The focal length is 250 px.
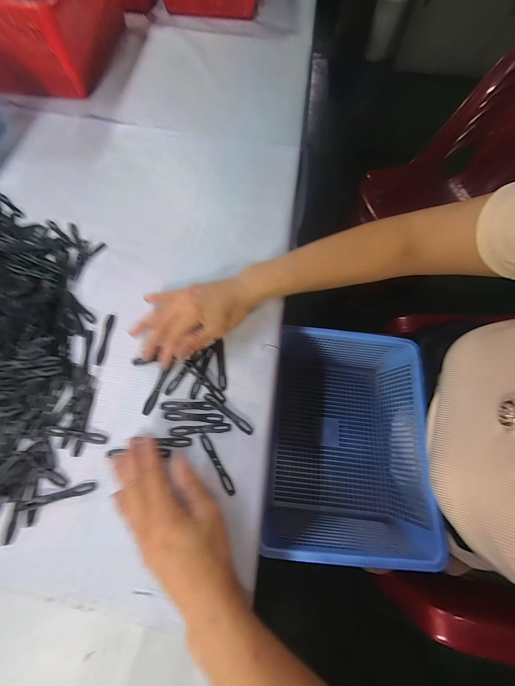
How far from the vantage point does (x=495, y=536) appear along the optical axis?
18.0cm

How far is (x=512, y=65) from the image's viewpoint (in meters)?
0.593

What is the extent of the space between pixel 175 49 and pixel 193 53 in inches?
1.62

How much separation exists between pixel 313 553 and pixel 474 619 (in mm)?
249

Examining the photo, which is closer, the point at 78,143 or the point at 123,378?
the point at 123,378

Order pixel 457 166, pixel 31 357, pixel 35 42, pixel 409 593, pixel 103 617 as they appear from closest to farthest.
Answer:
pixel 103 617 → pixel 31 357 → pixel 409 593 → pixel 35 42 → pixel 457 166

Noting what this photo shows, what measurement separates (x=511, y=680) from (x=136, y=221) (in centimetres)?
84.4

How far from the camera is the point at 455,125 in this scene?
2.345ft

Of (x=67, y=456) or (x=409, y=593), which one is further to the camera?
(x=409, y=593)

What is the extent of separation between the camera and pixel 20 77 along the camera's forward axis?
0.454 m

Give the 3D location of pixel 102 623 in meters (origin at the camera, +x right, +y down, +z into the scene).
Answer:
(-0.140, 0.254, 0.224)

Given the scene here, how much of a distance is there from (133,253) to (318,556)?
47.7 cm

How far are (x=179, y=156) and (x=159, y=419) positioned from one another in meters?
0.459

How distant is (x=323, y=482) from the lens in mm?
415

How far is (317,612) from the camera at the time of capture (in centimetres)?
39.6

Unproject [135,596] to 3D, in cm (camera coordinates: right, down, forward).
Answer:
(-11.3, 23.7, 23.1)

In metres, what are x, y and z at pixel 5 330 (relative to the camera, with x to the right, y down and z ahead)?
(-0.305, -0.015, 0.301)

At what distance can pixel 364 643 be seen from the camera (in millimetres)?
366

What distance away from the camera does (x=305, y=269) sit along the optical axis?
301mm

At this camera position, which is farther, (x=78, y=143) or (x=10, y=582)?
(x=78, y=143)

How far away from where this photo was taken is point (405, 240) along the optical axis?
0.283 meters

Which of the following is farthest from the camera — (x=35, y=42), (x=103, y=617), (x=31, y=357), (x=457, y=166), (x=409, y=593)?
(x=457, y=166)

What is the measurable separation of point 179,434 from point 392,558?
0.294 metres
